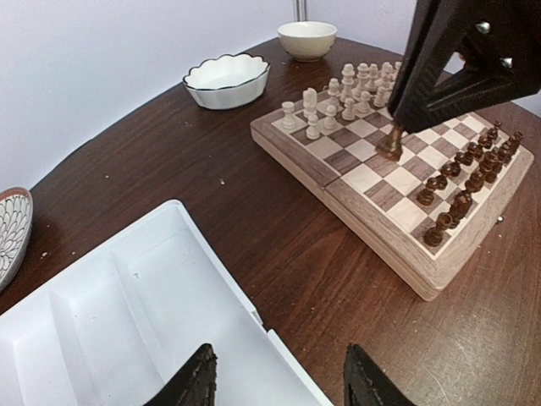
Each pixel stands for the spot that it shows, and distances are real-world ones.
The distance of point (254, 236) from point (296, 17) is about 27 inches.
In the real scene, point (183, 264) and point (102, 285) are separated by 4 inches, point to point.
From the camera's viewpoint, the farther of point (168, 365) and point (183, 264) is point (183, 264).
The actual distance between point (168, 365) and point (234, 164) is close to 9 inches.
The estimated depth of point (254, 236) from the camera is 11 inches.
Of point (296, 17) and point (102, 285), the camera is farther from point (296, 17).
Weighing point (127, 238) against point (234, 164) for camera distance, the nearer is point (127, 238).
